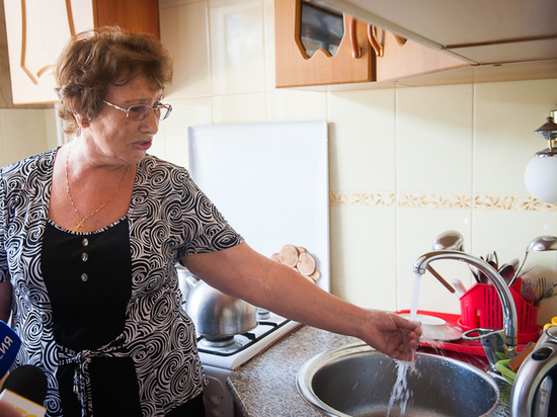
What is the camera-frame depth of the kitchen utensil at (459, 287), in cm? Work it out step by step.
Opposite edges: (453, 278), (463, 295)
Actual size parallel to the image plane ≈ 5.9 cm
Size in pixels = sqrt((463 - 453)^2 + (295 - 278)^2) = 20 px
Focal length ≈ 510 px
Distance from the camera = focal length * actual size / size in pixels = 510 * 5.9 / 20 = 150.4 cm
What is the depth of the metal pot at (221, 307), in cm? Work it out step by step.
Opposite edges: (188, 294), (256, 326)
Actual size parallel to the image plane ≈ 21.5 cm
Size in pixels = sqrt((256 - 188)^2 + (326 - 294)^2) = 75 px
Distance from the camera = focal length * actual size / size in pixels = 510 * 21.5 / 75 = 146.2 cm
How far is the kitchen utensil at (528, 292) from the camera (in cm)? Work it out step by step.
Opposite edges: (526, 279), (534, 305)
Actual size parallel to the image plane ≈ 7.5 cm
Size in pixels = sqrt((534 - 526)^2 + (305 - 279)^2) = 27 px
Distance from the camera = focal length * actual size / size in pixels = 510 * 7.5 / 27 = 141.7 cm
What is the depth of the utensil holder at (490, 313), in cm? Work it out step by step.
Opposite edges: (459, 301), (537, 320)
Actual size parallel to the image plane ≈ 22.1 cm
Size in pixels = sqrt((537 - 459)^2 + (320 - 301)^2) = 80 px
Distance from the camera = focal length * actual size / size in pixels = 510 * 22.1 / 80 = 140.9 cm
